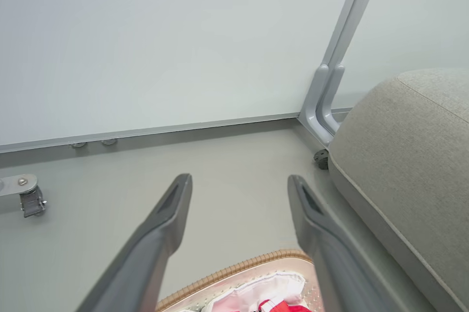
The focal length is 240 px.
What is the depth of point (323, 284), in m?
0.071
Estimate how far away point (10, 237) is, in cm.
43.8
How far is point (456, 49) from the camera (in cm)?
86.9
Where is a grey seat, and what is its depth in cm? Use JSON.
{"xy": [439, 147], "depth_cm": 37.2}
